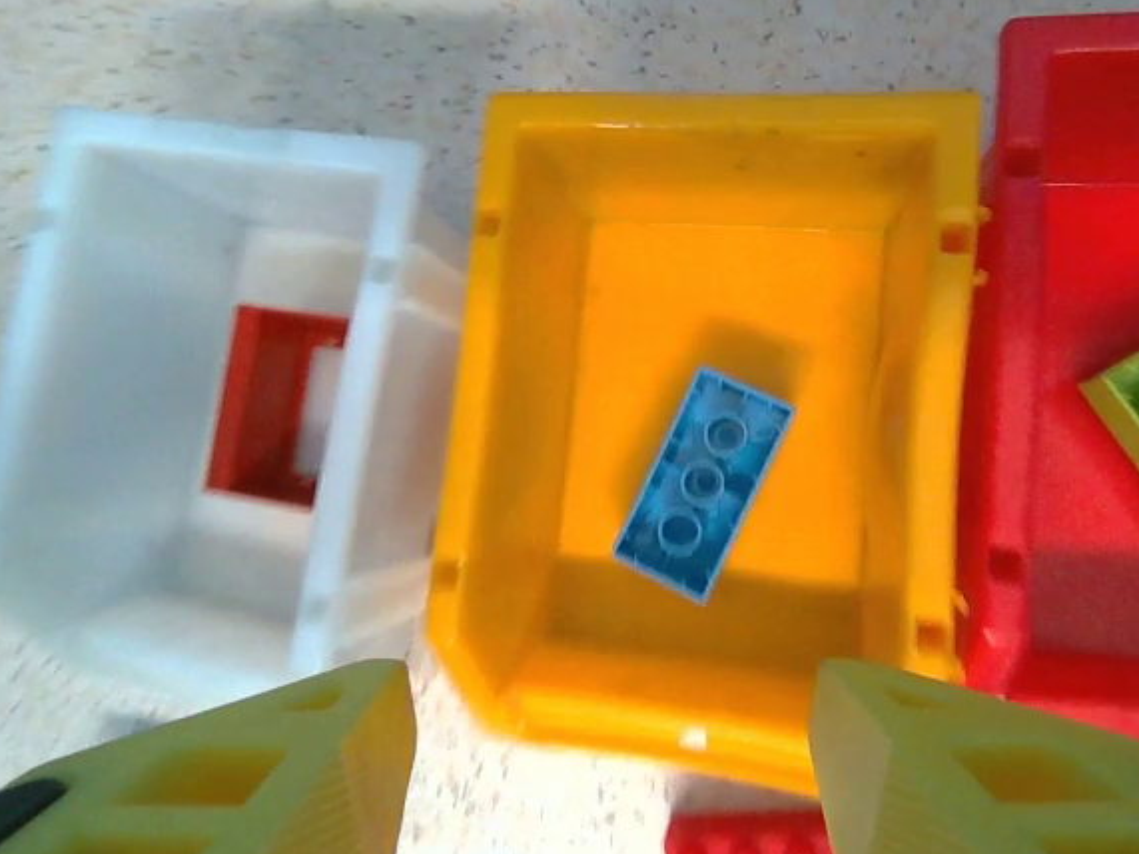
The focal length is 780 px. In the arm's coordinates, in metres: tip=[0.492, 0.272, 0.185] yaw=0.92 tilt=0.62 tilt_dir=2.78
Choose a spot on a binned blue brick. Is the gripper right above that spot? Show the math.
Binned blue brick: at (707, 483)
Going straight down, the gripper lands at: (704, 586)
Error right in the image ≈ 0.002 m
Error up in the image ≈ 0.030 m
Image right, in the arm's axes = (cos(yaw), sin(yaw)) = (cos(0.92), sin(0.92)) = (0.606, 0.796)
Image up, in the arm's axes = (-sin(yaw), cos(yaw)) = (-0.796, 0.606)
Move = error right × image right + error up × image up = 0.002 × (0.606, 0.796) + 0.030 × (-0.796, 0.606) = (-0.023, 0.020) m
Target = tip + move = (0.492, 0.272) + (-0.023, 0.020) = (0.469, 0.292) m
Length of the move = √((-0.023)² + 0.020²) = 0.030 m
Lined up (within 0.02 m)? 0.030 ≥ 0.02, so no
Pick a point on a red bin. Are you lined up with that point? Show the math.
Red bin: at (1076, 579)
Going straight down, the gripper lands at: (704, 586)
Error right in the image ≈ 0.109 m
Error up in the image ≈ 0.000 m
Image right, in the arm's axes = (cos(yaw), sin(yaw)) = (cos(0.92), sin(0.92)) = (0.606, 0.796)
Image up, in the arm's axes = (-sin(yaw), cos(yaw)) = (-0.796, 0.606)
Move = error right × image right + error up × image up = 0.109 × (0.606, 0.796) + 0.000 × (-0.796, 0.606) = (0.066, 0.087) m
Target = tip + move = (0.492, 0.272) + (0.066, 0.087) = (0.558, 0.359) m
Length of the move = √(0.066² + 0.087²) = 0.109 m
Lined up (within 0.02 m)? 0.109 ≥ 0.02, so no
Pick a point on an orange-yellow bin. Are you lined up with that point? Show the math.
Orange-yellow bin: at (507, 519)
Going straight down, the gripper lands at: (704, 586)
Error right in the image ≈ -0.051 m
Error up in the image ≈ 0.020 m
Image right, in the arm's axes = (cos(yaw), sin(yaw)) = (cos(0.92), sin(0.92)) = (0.606, 0.796)
Image up, in the arm's axes = (-sin(yaw), cos(yaw)) = (-0.796, 0.606)
Move = error right × image right + error up × image up = -0.051 × (0.606, 0.796) + 0.020 × (-0.796, 0.606) = (-0.047, -0.028) m
Target = tip + move = (0.492, 0.272) + (-0.047, -0.028) = (0.445, 0.244) m
Length of the move = √((-0.047)² + (-0.028)²) = 0.055 m
Lined up (within 0.02 m)? 0.055 ≥ 0.02, so no
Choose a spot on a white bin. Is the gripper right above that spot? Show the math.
White bin: at (78, 420)
Going straight down, the gripper lands at: (704, 586)
Error right in the image ≈ -0.190 m
Error up in the image ≈ 0.051 m
Image right, in the arm's axes = (cos(yaw), sin(yaw)) = (cos(0.92), sin(0.92)) = (0.606, 0.796)
Image up, in the arm's axes = (-sin(yaw), cos(yaw)) = (-0.796, 0.606)
Move = error right × image right + error up × image up = -0.190 × (0.606, 0.796) + 0.051 × (-0.796, 0.606) = (-0.156, -0.120) m
Target = tip + move = (0.492, 0.272) + (-0.156, -0.120) = (0.336, 0.152) m
Length of the move = √((-0.156)² + (-0.120)²) = 0.197 m
Lined up (within 0.02 m)? 0.197 ≥ 0.02, so no
